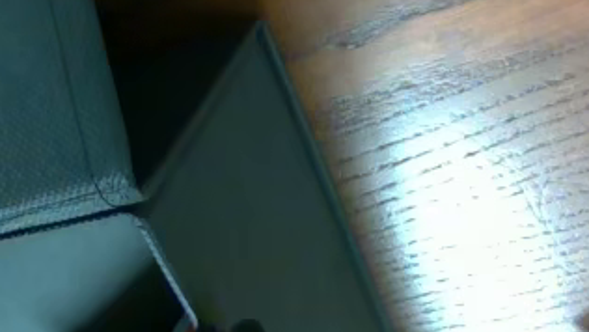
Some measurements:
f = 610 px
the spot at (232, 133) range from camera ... 11.3 cm
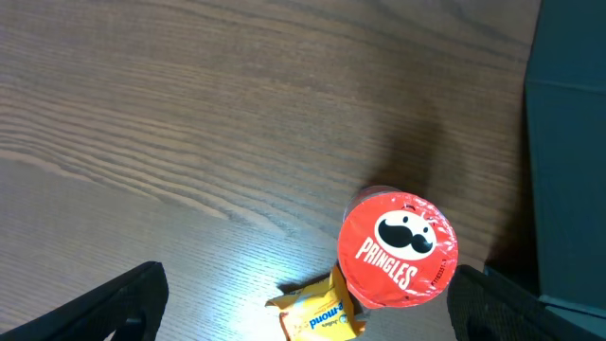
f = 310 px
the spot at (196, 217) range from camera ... 31.1 cm
